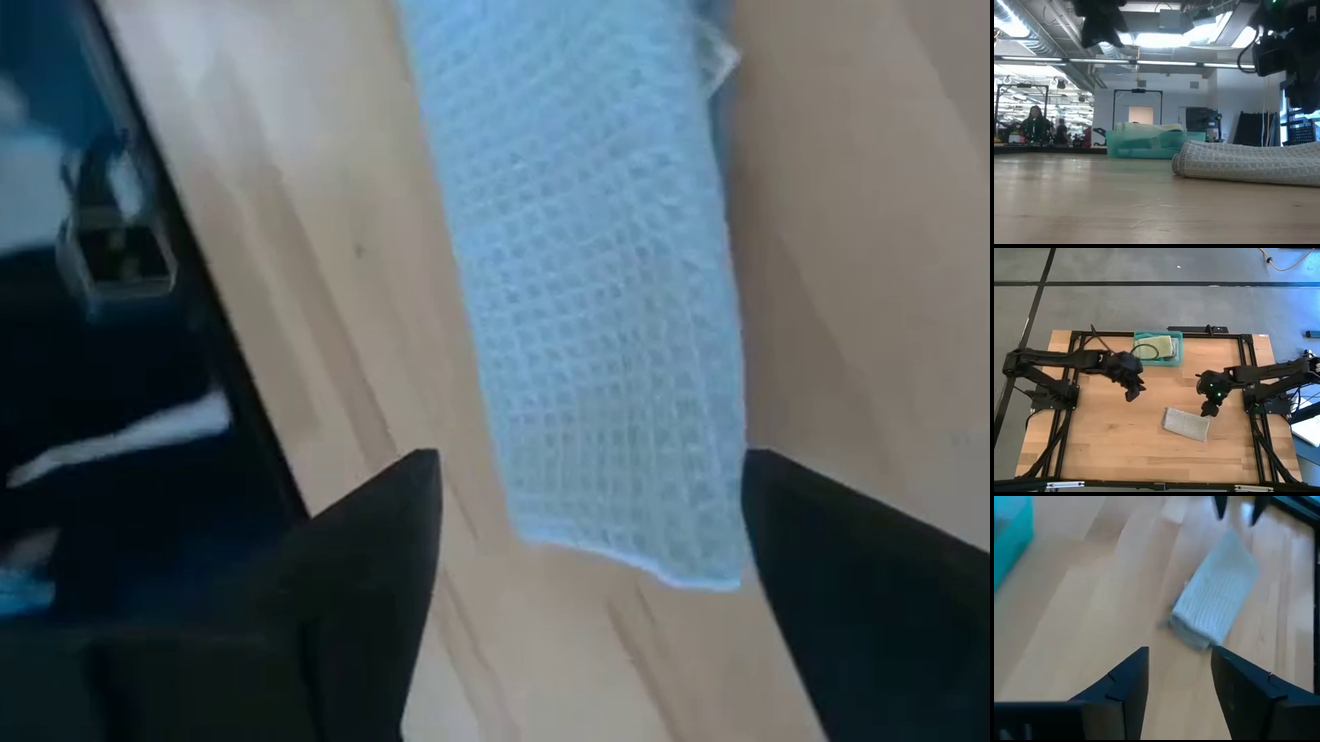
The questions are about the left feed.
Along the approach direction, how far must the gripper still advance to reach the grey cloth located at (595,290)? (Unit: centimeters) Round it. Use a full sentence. Only counting the approach direction, the grey cloth located at (595,290) is forward of the fingertip plane by 9 cm.
